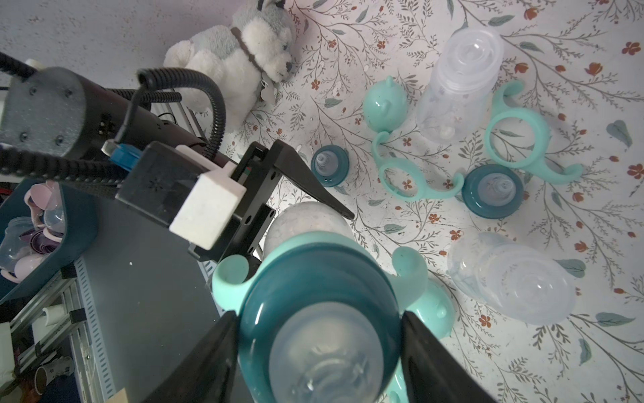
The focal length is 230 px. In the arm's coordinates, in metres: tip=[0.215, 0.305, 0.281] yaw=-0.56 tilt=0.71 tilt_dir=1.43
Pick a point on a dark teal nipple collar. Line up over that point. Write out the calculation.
Dark teal nipple collar: pixel (319, 307)
Spot straight below the gripper: (320, 326)
Offset right in the picture ≈ 0.006 m
Offset up in the picture ≈ 0.012 m
Picture right, in the arm's axes = (cos(yaw), sin(yaw)) = (cos(-0.56), sin(-0.56)) = (0.847, -0.531)
Picture up, in the arm's axes = (-sin(yaw), cos(yaw)) = (0.531, 0.847)
Move = offset right × picture right + offset up × picture up = 0.006 × (0.847, -0.531) + 0.012 × (0.531, 0.847) = (0.011, 0.007) m
Goal = tip + move = (0.215, 0.305) + (0.011, 0.007) = (0.226, 0.312) m
Distance to move = √(0.011² + 0.007²) = 0.013 m
Lined up before the move (within 0.02 m)? 0.013 < 0.02, so yes
